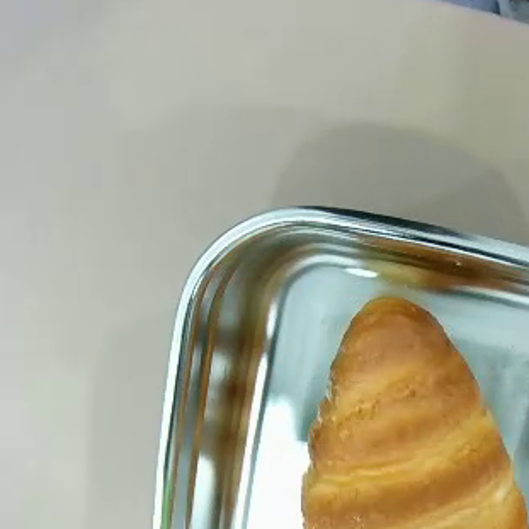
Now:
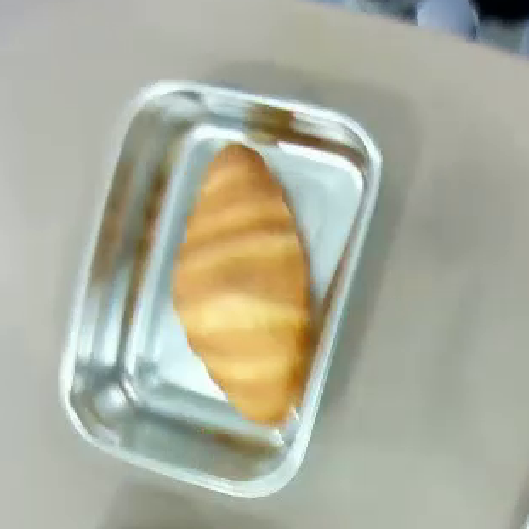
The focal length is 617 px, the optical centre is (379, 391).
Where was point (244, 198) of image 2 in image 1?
[431, 420]
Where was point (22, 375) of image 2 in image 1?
out of view
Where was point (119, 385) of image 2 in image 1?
out of view
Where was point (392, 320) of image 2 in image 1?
out of view
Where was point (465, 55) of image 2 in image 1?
out of view
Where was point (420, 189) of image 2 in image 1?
out of view
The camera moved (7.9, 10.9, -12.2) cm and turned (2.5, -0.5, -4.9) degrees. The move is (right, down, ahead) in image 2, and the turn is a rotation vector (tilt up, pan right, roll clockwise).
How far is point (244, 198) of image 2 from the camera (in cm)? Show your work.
Match in image 1: (431, 420)
Lens distortion: too large to triangulate
Depth ≈ 28.2 cm
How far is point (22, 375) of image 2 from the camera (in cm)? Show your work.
Match in image 1: out of view, so can't triangulate
Depth ≈ 34.3 cm
